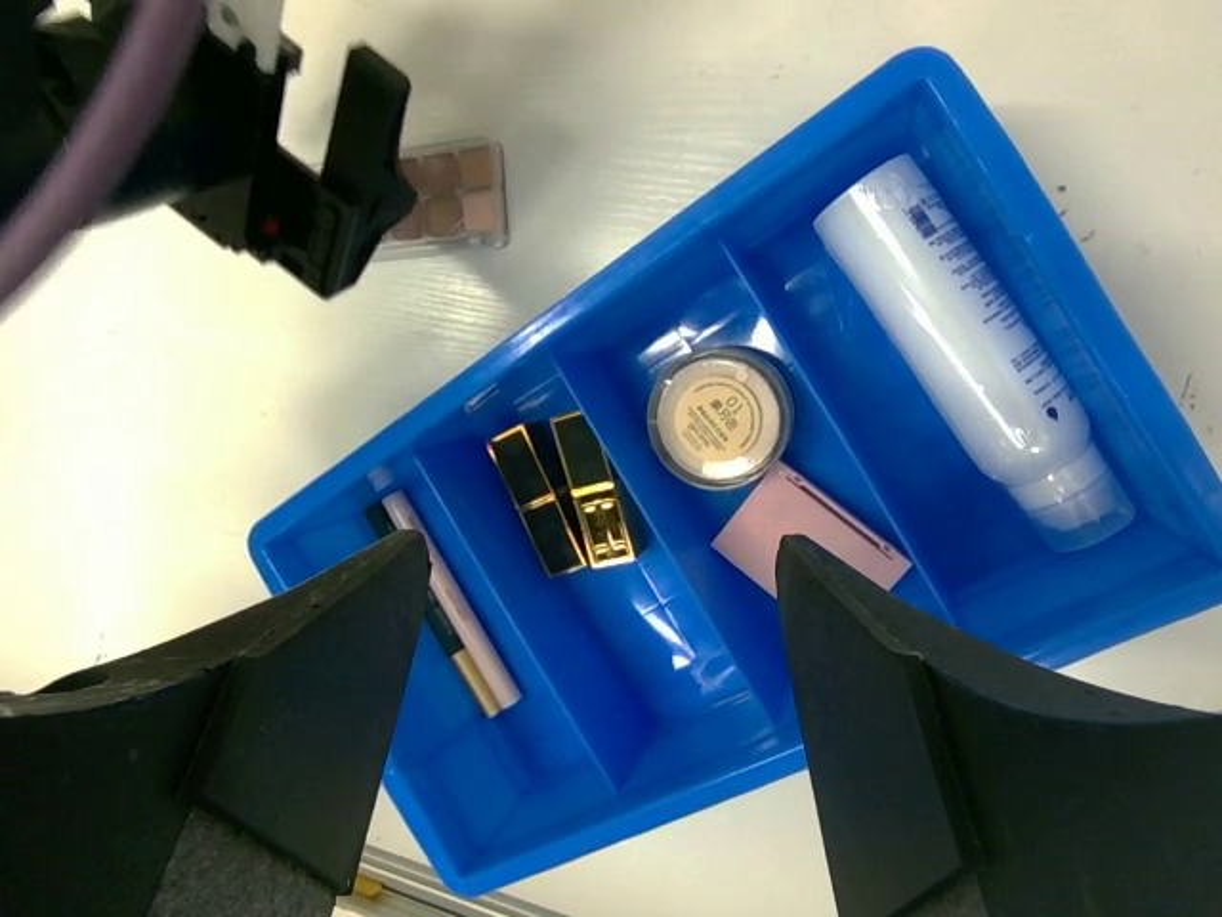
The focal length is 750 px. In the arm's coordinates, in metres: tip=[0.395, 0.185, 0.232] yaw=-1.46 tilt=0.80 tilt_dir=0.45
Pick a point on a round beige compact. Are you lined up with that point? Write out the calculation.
Round beige compact: at (720, 415)
Spot straight below the gripper: (754, 445)
Error right in the picture: about -0.015 m
Error up in the picture: about 0.013 m
Picture right, in the arm's axes = (cos(yaw), sin(yaw)) = (cos(-1.46), sin(-1.46)) = (0.111, -0.994)
Picture up, in the arm's axes = (-sin(yaw), cos(yaw)) = (0.994, 0.111)
Move = error right * picture right + error up * picture up = -0.015 * (0.111, -0.994) + 0.013 * (0.994, 0.111) = (0.011, 0.016) m
New position = tip + move = (0.395, 0.185) + (0.011, 0.016) = (0.406, 0.201) m
Distance to move = sqrt(0.011^2 + 0.016^2) = 0.019 m
Lined up (within 0.02 m)? 0.019 < 0.02, so yes
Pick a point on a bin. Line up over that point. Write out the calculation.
Bin: at (917, 96)
Spot straight below the gripper: (754, 445)
Error right in the picture: about 0.058 m
Error up in the picture: about 0.122 m
Picture right, in the arm's axes = (cos(yaw), sin(yaw)) = (cos(-1.46), sin(-1.46)) = (0.111, -0.994)
Picture up, in the arm's axes = (-sin(yaw), cos(yaw)) = (0.994, 0.111)
Move = error right * picture right + error up * picture up = 0.058 * (0.111, -0.994) + 0.122 * (0.994, 0.111) = (0.128, -0.044) m
New position = tip + move = (0.395, 0.185) + (0.128, -0.044) = (0.523, 0.141) m
Distance to move = sqrt(0.128^2 + (-0.044)^2) = 0.135 m
Lined up already (within 0.02 m)? 0.135 >= 0.02, so no
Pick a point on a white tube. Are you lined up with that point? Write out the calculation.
White tube: at (974, 344)
Spot straight below the gripper: (754, 445)
Error right in the picture: about 0.082 m
Error up in the picture: about 0.042 m
Picture right, in the arm's axes = (cos(yaw), sin(yaw)) = (cos(-1.46), sin(-1.46)) = (0.111, -0.994)
Picture up, in the arm's axes = (-sin(yaw), cos(yaw)) = (0.994, 0.111)
Move = error right * picture right + error up * picture up = 0.082 * (0.111, -0.994) + 0.042 * (0.994, 0.111) = (0.051, -0.077) m
New position = tip + move = (0.395, 0.185) + (0.051, -0.077) = (0.446, 0.108) m
Distance to move = sqrt(0.051^2 + (-0.077)^2) = 0.092 m
Lined up (within 0.02 m)? 0.092 >= 0.02, so no
